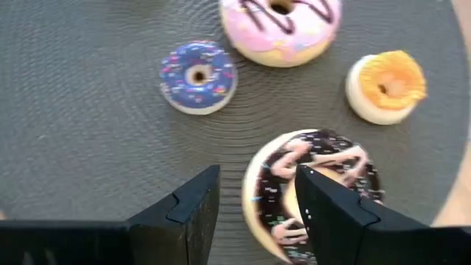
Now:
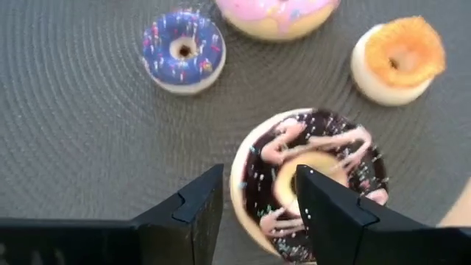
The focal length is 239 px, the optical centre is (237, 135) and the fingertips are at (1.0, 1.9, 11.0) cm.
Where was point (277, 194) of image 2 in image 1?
[286, 206]
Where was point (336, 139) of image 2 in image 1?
[337, 156]
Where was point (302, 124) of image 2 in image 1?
[307, 143]
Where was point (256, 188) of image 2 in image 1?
[267, 201]
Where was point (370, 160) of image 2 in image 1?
[367, 174]
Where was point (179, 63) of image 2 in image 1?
[194, 88]
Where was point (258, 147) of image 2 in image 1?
[269, 164]
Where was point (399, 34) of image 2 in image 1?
[387, 65]
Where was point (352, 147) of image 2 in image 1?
[351, 163]
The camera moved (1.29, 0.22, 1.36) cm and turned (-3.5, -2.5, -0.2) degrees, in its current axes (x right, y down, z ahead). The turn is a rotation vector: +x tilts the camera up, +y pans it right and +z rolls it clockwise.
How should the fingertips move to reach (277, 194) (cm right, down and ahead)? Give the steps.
Match in image 1: (286, 206)
Lens distortion: small
Without the rotation = (286, 206) rotated by (3.5, 2.5, 0.2) degrees = (296, 191)
Disparity in x = 296 − 277 = 19 px
Pixels from centre = 296 − 237 = 59 px
Depth = (focal length × move right − pixels from centre × move ahead) ÷ disparity = (239 × 1.29 − 59 × 1.36) ÷ 19 = (308.31 − 80.24) ÷ 19 = 228.07 ÷ 19 = 12.0 cm
Right of the camera = (x − centre x) × depth ÷ focal length = (277 − 237) × 12.0 ÷ 239 = 2.0 cm
Down from the camera = (y − centre y) × depth ÷ focal length = (194 − 135) × 12.0 ÷ 239 = 3.0 cm
From the fingertips = (right, down, depth) − fingertips = (2.0, 3.0, 12.0) − (1.0, 1.9, 11.0) = (1.0, 1.1, 1.0) cm
Is that point where the fingertips would close? maybe
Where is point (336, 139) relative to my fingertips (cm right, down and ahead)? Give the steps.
Match in image 1: (337, 156)
Lens distortion: small
Without the rotation = (337, 156) rotated by (3.5, 2.5, 0.2) degrees = (349, 142)
Disparity in x = 349 − 336 = 13 px
Pixels from centre = 349 − 237 = 112 px
Depth = (focal length × move right − pixels from centre × move ahead) ÷ disparity = (239 × 1.29 − 112 × 1.36) ÷ 13 = (308.31 − 152.32) ÷ 13 = 155.99 ÷ 13 = 12.0 cm
Right of the camera = (x − centre x) × depth ÷ focal length = (336 − 237) × 12.0 ÷ 239 = 5.0 cm
Down from the camera = (y − centre y) × depth ÷ focal length = (139 − 135) × 12.0 ÷ 239 = 0.2 cm
From the fingertips = (right, down, depth) − fingertips = (5.0, 0.2, 12.0) − (1.0, 1.9, 11.0) = (4.0, -1.7, 1.0) cm
Is that point where the fingertips would close? no
